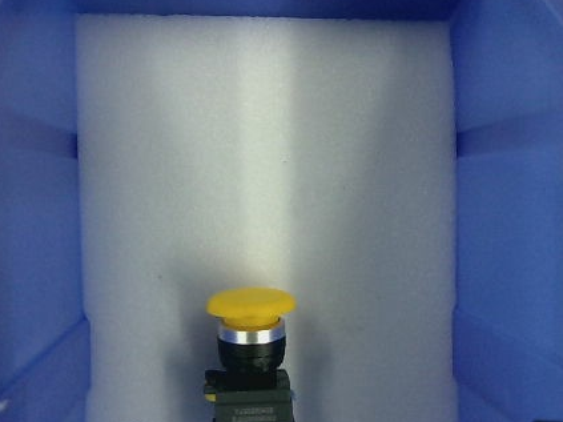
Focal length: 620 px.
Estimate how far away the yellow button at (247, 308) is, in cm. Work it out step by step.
Real size ≈ 3.5 cm
Opposite edges: (206, 308), (292, 308)
Apparent size = 292 − 206 = 86 px
Depth = focal length × real size / apparent size = 620 × 3.5 / 86 = 25.2 cm
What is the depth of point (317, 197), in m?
0.288
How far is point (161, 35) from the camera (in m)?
0.279
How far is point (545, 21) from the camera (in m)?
0.213
